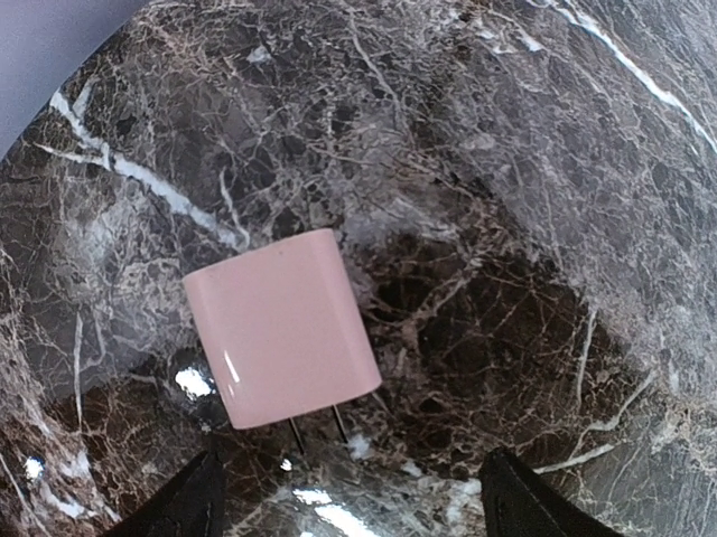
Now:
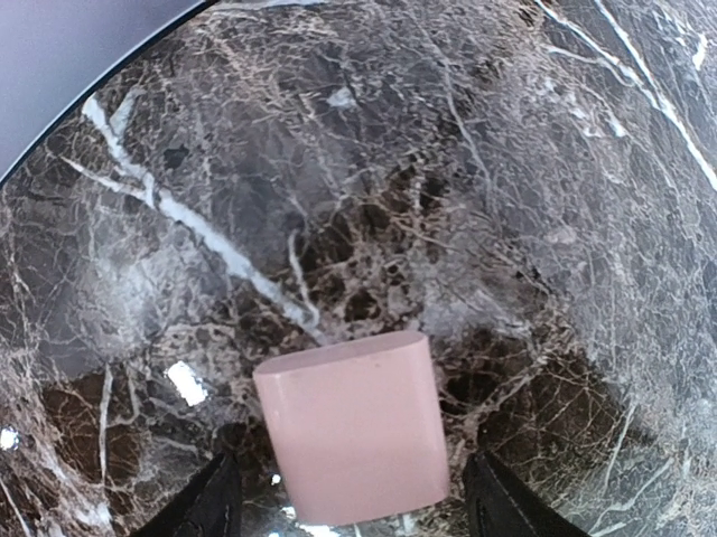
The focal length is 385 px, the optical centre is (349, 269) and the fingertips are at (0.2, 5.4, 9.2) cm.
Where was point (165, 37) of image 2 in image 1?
[113, 33]
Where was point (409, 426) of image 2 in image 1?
[318, 307]
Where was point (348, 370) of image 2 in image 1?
[256, 260]
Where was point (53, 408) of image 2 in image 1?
[35, 364]
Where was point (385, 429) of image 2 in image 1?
[297, 313]
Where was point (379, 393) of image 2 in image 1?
[286, 278]
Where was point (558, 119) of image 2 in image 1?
[464, 41]
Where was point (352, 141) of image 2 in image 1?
[269, 87]
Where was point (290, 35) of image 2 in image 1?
[215, 12]
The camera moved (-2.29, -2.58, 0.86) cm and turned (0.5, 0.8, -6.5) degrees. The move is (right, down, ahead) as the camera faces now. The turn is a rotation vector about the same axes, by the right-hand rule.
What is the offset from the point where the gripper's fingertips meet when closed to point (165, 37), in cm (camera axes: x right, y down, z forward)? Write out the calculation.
Same point in image 1: (113, 33)
Lens distortion: too large to triangulate
Depth: about 11.2 cm
Right of the camera: about -6.7 cm
Down from the camera: about -8.5 cm
Offset = (right, down, depth) - fingertips = (-6.7, -8.5, 11.2) - (0.2, 5.4, 9.2) = (-6.9, -13.9, 2.0) cm
Between the fingers? no
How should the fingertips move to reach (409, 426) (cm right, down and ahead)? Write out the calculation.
Same point in image 1: (318, 307)
Lens distortion: too large to triangulate
Depth: about 8.1 cm
Right of the camera: about 1.4 cm
Down from the camera: about 3.5 cm
Offset = (right, down, depth) - fingertips = (1.4, 3.5, 8.1) - (0.2, 5.4, 9.2) = (1.2, -1.9, -1.1) cm
Between the fingers? no
